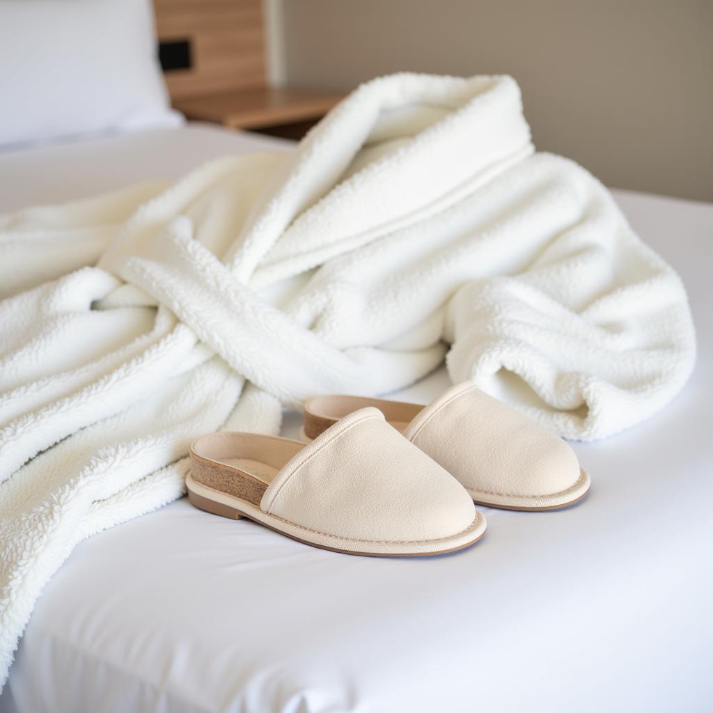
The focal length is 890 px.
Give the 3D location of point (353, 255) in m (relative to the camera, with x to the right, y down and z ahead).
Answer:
(0.00, -0.13, 1.10)

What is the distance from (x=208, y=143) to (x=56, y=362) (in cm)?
143

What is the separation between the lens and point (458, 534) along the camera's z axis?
0.73 metres

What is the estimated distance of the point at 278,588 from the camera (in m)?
0.69

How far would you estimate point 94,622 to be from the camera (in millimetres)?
703

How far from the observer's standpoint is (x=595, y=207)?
126 cm

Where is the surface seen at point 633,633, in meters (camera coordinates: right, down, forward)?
(0.22, 0.22, 0.71)

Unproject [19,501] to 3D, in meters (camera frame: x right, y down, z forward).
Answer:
(-0.31, 0.13, 0.82)

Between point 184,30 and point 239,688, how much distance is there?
289 cm

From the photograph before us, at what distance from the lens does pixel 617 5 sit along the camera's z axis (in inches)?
101

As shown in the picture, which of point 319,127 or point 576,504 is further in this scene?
point 319,127

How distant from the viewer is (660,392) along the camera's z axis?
0.97m

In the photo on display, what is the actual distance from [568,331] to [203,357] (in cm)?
42

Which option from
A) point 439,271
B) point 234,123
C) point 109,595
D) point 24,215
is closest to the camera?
point 109,595

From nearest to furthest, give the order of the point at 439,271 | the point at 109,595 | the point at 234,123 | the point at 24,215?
the point at 109,595
the point at 439,271
the point at 24,215
the point at 234,123

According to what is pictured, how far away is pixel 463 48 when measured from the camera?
117 inches

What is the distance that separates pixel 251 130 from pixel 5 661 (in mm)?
2621

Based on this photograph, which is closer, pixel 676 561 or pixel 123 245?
pixel 676 561

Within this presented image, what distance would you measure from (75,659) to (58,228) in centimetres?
82

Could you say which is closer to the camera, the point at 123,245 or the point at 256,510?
the point at 256,510

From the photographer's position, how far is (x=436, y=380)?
1.11 metres

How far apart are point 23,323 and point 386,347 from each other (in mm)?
432

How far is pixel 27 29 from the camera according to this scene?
223cm
